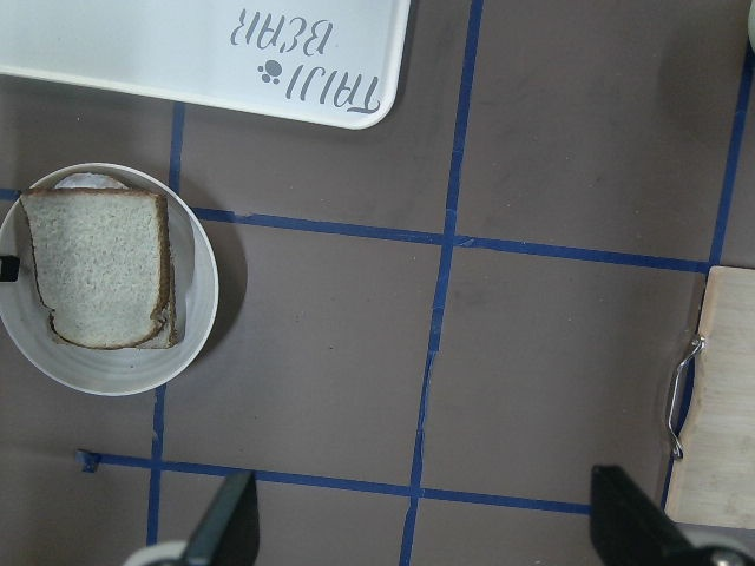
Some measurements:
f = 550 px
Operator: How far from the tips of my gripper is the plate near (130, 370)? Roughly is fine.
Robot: About 41 cm.
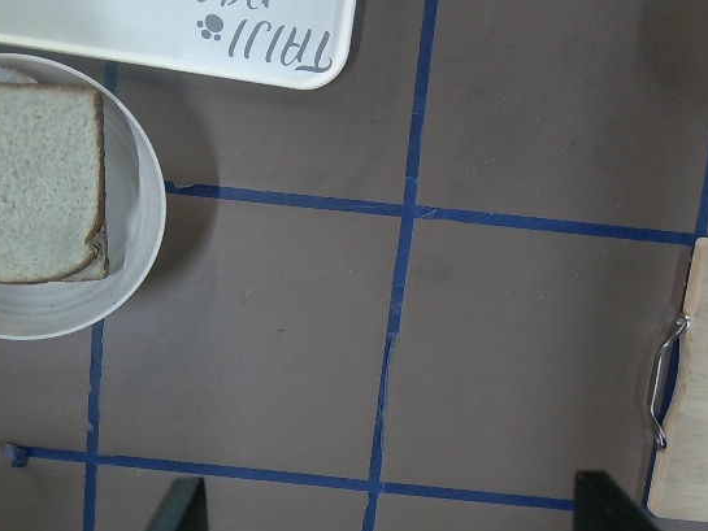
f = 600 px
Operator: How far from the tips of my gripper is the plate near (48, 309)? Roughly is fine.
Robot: About 41 cm.
